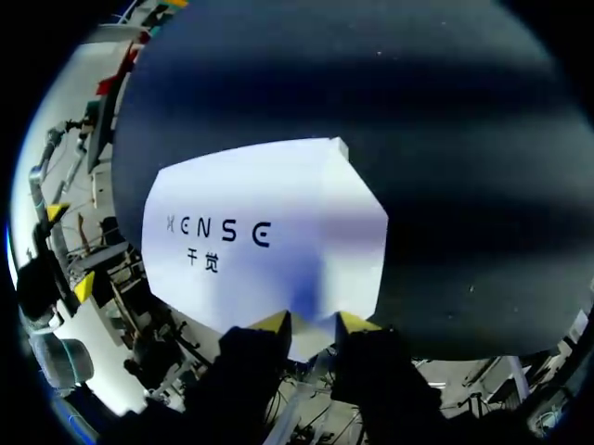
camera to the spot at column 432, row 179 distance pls 11.9 cm or so.
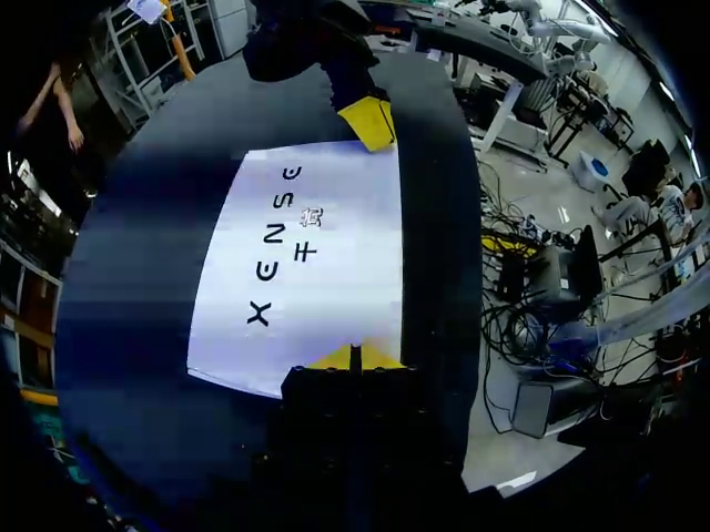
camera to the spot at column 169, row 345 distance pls 15.7 cm or so.
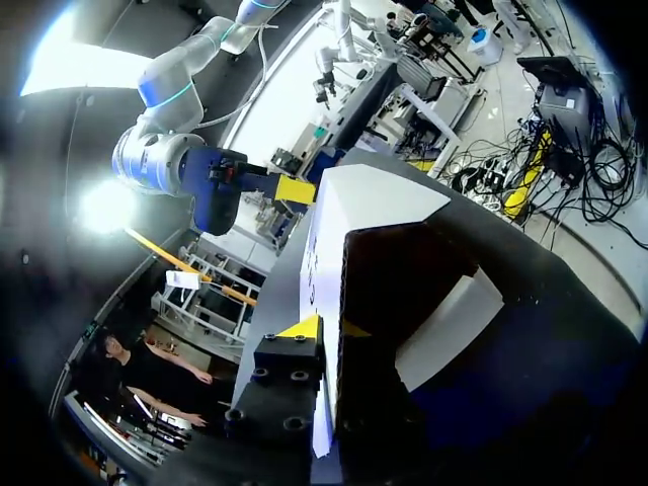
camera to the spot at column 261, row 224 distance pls 481.1 cm or so.
